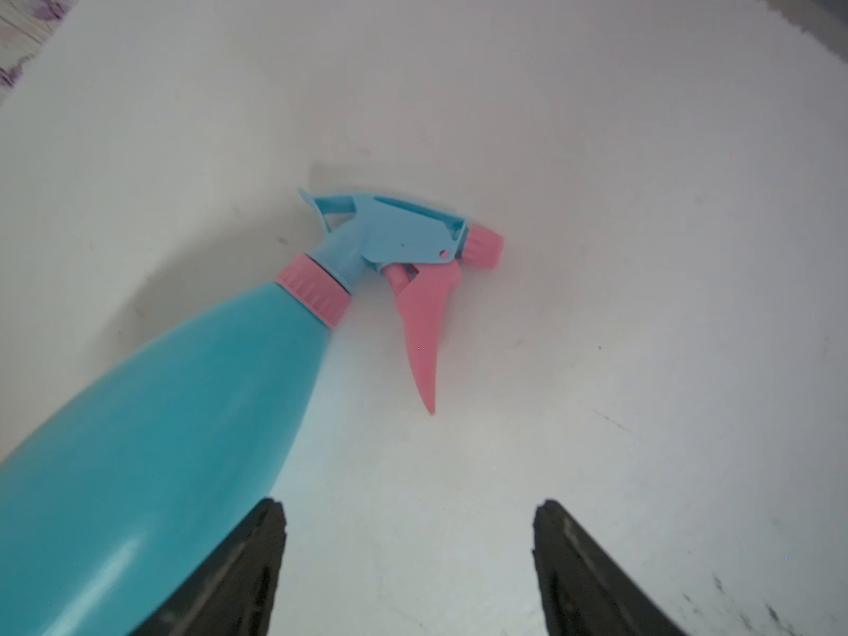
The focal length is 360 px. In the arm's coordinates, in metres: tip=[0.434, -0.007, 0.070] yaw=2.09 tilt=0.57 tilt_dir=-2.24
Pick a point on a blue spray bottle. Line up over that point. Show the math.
Blue spray bottle: pixel (81, 533)
Spot straight below the gripper: (436, 450)
Gap right in the picture ≈ -0.084 m
Gap up in the picture ≈ -0.005 m
Picture right, in the arm's axes = (cos(yaw), sin(yaw)) = (cos(2.09), sin(2.09)) = (-0.496, 0.868)
Picture up, in the arm's axes = (-sin(yaw), cos(yaw)) = (-0.868, -0.496)
Move = gap right × picture right + gap up × picture up = -0.084 × (-0.496, 0.868) + (-0.005) × (-0.868, -0.496) = (0.046, -0.070) m
Target = tip + move = (0.434, -0.007) + (0.046, -0.070) = (0.480, -0.077) m
Length of the move = √(0.046² + (-0.070)²) = 0.084 m
Lined up to begin with (within 0.02 m)? 0.084 ≥ 0.02, so no
